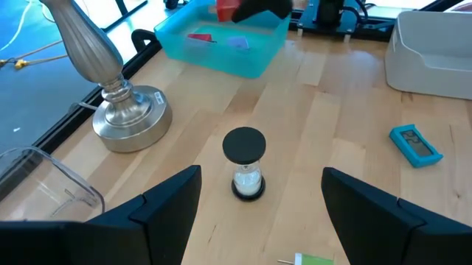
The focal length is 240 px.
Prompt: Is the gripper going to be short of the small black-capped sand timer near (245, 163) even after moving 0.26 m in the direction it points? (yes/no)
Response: No.

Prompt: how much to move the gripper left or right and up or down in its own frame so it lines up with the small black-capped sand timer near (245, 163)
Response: 0.003 m left, 0.055 m down.

